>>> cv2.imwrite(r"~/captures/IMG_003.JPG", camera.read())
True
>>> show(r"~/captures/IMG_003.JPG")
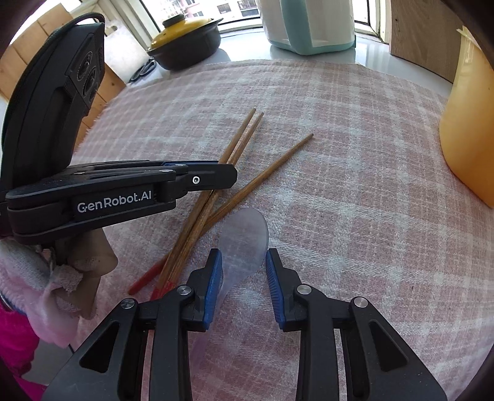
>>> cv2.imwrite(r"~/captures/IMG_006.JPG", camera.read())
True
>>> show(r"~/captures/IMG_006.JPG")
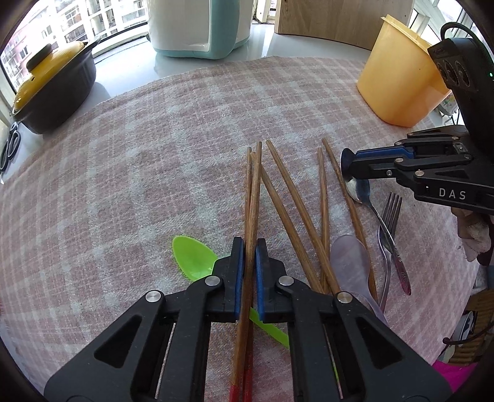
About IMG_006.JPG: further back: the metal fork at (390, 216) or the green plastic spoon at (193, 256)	The metal fork
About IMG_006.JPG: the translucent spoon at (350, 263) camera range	131 mm
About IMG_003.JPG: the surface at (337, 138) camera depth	147 mm
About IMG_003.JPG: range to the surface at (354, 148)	139 mm
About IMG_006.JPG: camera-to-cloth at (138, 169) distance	143 mm
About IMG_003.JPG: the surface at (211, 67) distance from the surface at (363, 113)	259 mm
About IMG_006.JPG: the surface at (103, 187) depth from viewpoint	133 mm
